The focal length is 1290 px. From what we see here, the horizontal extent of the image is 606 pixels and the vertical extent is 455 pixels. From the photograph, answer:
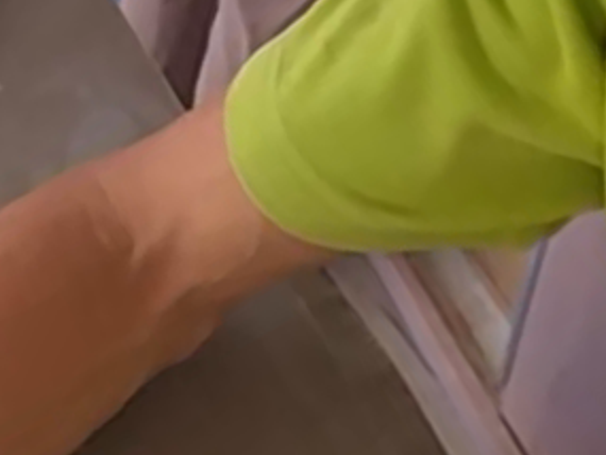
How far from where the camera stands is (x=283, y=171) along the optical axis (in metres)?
0.342

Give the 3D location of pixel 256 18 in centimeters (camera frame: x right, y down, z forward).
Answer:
(-5.2, -23.7, 144.7)

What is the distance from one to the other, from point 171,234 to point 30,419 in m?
0.070

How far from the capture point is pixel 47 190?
1.315 feet

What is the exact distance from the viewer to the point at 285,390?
17.78 inches

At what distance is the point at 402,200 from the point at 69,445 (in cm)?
14.1

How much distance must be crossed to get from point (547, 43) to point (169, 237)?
0.440 ft

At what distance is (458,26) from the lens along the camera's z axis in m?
0.311

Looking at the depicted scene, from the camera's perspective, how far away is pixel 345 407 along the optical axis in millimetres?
463

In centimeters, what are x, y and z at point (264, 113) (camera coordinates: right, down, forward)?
(-1.0, -3.0, 34.5)

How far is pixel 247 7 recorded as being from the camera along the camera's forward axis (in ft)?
4.725

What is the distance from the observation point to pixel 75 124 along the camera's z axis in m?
0.540

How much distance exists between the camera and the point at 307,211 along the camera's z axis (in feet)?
1.136

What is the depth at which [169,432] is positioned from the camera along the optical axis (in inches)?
16.78

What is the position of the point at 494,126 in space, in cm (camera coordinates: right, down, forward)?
(4.6, -2.5, 32.1)
